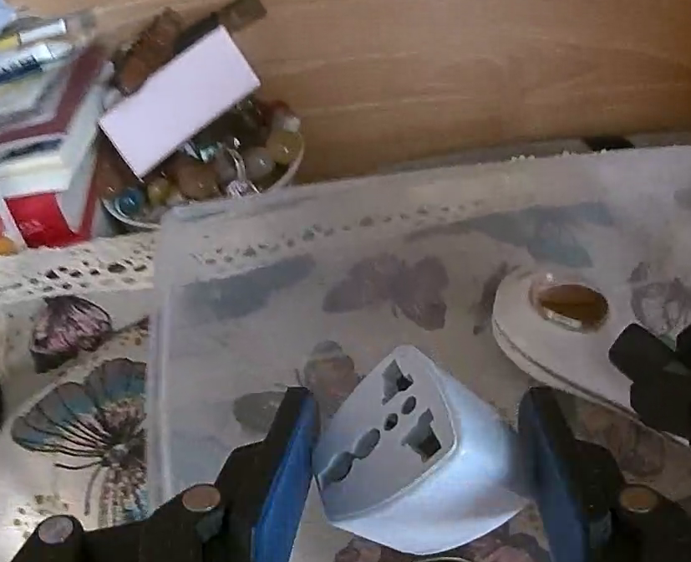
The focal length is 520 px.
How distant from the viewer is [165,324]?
132mm

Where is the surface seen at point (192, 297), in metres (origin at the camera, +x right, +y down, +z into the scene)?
(-0.070, 0.007, 0.228)

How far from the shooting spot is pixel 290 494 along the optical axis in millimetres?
88

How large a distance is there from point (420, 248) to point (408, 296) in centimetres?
3.2

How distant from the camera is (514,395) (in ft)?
0.61

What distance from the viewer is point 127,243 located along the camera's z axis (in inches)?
8.29

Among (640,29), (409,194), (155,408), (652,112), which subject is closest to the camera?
(155,408)

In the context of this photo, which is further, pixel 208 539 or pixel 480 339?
pixel 480 339

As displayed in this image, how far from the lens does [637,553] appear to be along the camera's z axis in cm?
5.9

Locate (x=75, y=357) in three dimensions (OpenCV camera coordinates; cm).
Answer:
(-11.9, 3.3, 20.1)

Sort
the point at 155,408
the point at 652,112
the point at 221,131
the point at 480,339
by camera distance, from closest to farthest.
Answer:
1. the point at 155,408
2. the point at 480,339
3. the point at 221,131
4. the point at 652,112

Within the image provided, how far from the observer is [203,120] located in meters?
0.21

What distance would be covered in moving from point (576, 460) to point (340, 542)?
0.10m

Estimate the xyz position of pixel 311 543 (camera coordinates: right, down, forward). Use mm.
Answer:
(-14, 85, 152)

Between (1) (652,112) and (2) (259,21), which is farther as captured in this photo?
(1) (652,112)

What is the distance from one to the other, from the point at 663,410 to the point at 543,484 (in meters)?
0.05

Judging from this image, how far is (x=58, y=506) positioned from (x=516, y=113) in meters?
0.35

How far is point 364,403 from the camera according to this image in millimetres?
103

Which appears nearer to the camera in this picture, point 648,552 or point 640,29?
point 648,552

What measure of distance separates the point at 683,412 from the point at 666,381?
1.0cm

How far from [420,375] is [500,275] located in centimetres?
15.0

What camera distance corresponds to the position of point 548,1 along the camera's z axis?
27.3 cm

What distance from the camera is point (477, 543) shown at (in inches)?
5.83
